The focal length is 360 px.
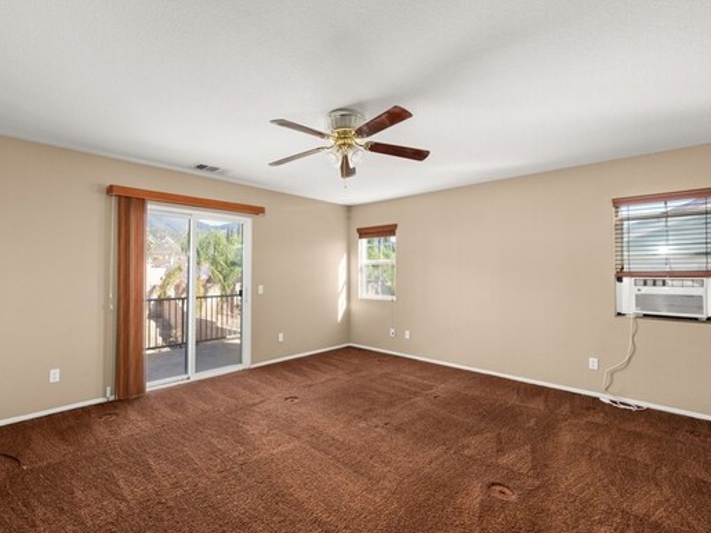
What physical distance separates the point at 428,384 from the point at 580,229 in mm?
2484

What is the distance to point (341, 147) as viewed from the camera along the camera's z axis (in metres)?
2.84

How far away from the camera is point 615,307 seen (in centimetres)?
416

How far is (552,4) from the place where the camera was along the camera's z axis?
1758mm

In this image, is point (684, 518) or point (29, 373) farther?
point (29, 373)

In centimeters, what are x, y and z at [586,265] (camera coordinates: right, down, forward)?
(254, 0, 431)

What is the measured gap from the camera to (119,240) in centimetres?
365

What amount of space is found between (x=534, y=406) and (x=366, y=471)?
2.21m

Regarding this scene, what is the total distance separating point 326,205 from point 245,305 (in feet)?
7.41

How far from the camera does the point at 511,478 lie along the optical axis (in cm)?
252

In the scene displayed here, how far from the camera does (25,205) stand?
3.07 m

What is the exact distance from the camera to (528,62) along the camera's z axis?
222 cm

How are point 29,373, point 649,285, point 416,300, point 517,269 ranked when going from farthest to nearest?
point 416,300 → point 517,269 → point 649,285 → point 29,373

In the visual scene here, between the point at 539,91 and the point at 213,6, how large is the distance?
212 cm

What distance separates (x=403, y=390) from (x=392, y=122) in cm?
307

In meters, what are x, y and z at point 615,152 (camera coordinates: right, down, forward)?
(2.60, -1.15, 3.94)

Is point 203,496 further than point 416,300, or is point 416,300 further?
point 416,300

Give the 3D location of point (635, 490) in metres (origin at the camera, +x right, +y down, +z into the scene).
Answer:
(1.74, 1.42, 2.45)

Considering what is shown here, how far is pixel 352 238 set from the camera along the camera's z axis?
259 inches

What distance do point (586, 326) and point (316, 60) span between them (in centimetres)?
403

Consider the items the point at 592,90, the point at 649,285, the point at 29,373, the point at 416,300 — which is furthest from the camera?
the point at 416,300

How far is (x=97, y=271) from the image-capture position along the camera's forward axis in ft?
11.6

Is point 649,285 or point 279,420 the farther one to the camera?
point 649,285
